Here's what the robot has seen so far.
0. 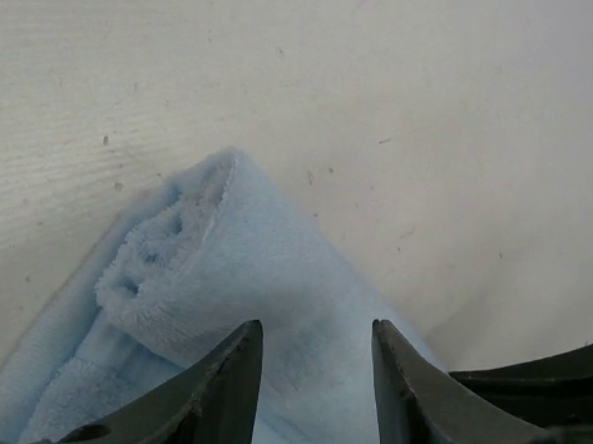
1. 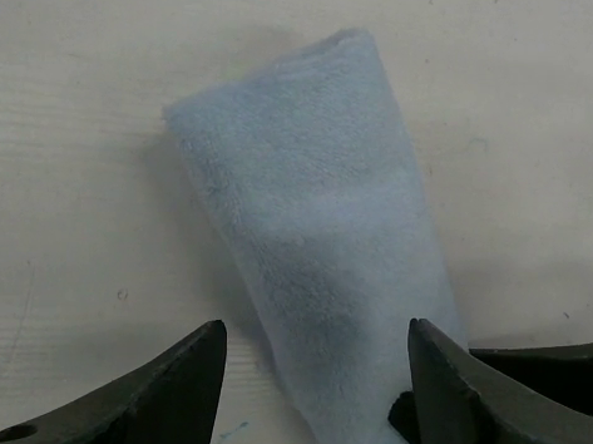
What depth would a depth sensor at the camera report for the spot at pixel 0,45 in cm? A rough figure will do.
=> 19 cm
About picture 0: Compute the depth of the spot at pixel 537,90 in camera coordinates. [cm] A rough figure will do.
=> 41 cm
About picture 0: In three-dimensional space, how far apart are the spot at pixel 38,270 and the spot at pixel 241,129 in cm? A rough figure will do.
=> 11 cm
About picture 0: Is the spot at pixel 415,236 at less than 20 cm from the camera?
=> no
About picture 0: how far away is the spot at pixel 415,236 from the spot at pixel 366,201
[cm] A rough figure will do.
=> 5 cm
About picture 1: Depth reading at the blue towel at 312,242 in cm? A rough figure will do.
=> 16 cm
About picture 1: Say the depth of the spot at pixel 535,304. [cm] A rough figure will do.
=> 28 cm
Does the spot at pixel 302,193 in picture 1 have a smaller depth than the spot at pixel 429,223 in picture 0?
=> yes
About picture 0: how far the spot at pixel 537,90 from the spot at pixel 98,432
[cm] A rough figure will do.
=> 44 cm
